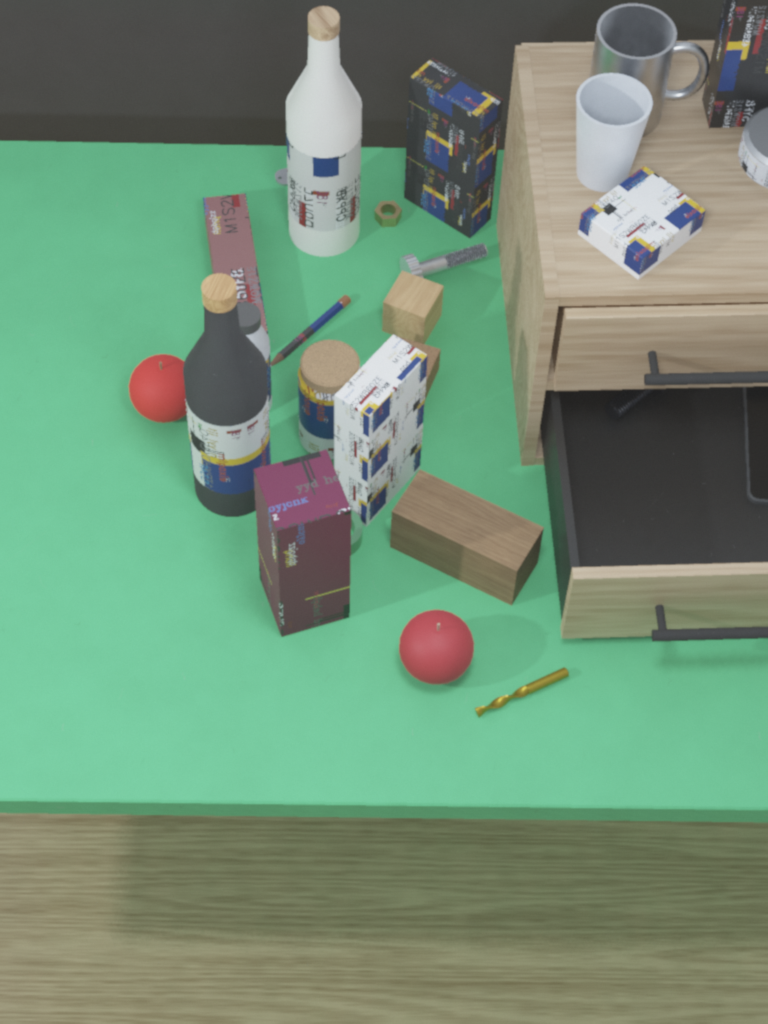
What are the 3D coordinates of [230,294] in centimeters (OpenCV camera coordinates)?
(-13.1, -18.6, 167.2)

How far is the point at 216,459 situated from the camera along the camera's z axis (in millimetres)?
1827

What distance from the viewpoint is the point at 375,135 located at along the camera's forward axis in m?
2.429

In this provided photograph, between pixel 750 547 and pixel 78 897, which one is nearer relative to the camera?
pixel 750 547

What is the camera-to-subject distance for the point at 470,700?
1.802 meters

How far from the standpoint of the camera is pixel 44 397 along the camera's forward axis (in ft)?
6.499

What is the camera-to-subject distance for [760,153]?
1.786 metres

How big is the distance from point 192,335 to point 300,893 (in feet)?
2.786

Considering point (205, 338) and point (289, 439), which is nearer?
point (205, 338)

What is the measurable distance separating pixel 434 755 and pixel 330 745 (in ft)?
0.310

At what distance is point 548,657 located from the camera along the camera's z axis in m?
1.828

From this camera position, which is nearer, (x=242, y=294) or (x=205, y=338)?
(x=205, y=338)

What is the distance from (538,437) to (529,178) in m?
0.270

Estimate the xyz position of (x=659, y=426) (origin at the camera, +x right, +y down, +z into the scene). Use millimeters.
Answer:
(276, -86, 1960)

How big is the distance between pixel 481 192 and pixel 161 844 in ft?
3.289

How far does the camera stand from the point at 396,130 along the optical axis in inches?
95.34

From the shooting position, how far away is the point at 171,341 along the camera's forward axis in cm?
202.4
